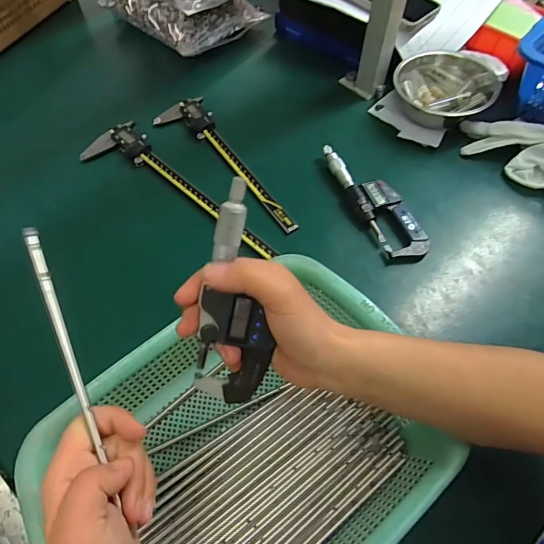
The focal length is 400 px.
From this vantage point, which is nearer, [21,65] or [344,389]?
[344,389]

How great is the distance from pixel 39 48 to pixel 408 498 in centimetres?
90.4

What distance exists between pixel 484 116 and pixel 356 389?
531 millimetres

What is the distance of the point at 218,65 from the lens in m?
0.674

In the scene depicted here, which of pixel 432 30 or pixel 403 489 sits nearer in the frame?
pixel 403 489

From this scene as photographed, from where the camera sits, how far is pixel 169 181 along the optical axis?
0.521 meters

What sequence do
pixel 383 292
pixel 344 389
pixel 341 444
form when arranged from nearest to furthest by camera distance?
pixel 344 389, pixel 341 444, pixel 383 292

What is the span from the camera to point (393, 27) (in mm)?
521

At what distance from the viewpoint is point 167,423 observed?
0.364 metres

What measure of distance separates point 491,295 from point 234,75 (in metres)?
0.513

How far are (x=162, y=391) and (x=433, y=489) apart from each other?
234 mm

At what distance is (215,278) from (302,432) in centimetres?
18.4

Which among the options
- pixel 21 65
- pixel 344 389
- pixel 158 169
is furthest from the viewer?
pixel 21 65

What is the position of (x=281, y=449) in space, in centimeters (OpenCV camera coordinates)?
(0.7, 15.2, 34.2)

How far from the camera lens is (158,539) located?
1.027 ft

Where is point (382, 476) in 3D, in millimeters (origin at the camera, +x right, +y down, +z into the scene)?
(88, 165, 328)

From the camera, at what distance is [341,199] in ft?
1.614

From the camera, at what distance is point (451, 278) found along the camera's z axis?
45.0cm

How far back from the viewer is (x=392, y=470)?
1.091 ft

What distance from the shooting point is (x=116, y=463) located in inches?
8.81

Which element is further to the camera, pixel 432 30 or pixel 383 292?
pixel 432 30

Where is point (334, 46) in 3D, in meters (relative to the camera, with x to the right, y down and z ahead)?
(0.095, -0.351, 0.633)

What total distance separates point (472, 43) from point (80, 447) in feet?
2.393
